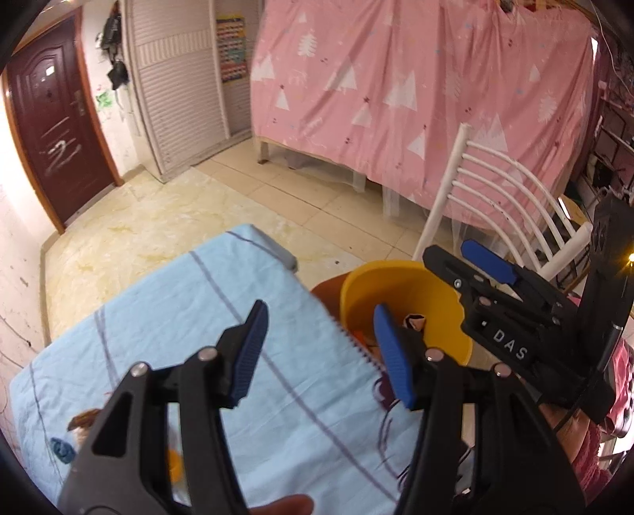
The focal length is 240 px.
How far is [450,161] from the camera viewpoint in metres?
0.473

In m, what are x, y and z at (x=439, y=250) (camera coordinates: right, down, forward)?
(0.080, 0.000, 0.152)

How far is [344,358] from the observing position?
0.665 feet

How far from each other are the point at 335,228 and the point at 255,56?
132.9 centimetres

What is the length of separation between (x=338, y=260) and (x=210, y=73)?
1858 millimetres

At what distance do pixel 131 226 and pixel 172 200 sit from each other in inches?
15.07

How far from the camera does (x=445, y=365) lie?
67 mm

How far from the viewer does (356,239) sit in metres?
1.332

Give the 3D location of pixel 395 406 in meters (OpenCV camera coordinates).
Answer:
(0.064, 0.134, 0.171)

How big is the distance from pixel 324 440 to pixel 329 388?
48mm

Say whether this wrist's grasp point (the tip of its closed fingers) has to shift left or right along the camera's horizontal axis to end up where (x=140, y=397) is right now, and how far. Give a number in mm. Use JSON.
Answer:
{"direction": "left", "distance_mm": 52}

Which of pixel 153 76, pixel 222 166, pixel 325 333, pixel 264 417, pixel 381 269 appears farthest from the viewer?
pixel 222 166

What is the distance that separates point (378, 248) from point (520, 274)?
115.4 centimetres

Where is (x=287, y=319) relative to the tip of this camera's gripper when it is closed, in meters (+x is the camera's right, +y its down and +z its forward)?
(-0.032, 0.031, 0.097)

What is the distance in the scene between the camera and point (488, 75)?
28.54 inches

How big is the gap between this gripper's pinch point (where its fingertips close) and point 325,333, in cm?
9.8

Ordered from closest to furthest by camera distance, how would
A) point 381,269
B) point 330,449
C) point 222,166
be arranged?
1. point 330,449
2. point 381,269
3. point 222,166

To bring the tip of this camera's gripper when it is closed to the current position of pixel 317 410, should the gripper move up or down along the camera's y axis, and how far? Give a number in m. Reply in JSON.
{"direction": "down", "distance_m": 0.097}

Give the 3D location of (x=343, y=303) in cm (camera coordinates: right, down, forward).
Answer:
(3.4, 8.0, 36.1)

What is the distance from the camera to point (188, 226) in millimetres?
1383

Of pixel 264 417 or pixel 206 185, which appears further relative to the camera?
pixel 206 185

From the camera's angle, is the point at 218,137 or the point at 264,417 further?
the point at 218,137

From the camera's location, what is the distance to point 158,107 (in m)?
1.313

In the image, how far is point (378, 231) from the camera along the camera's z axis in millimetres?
1377

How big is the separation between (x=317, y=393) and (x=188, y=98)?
2.161 meters

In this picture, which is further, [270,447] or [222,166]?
[222,166]

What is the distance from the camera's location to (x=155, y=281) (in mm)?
247
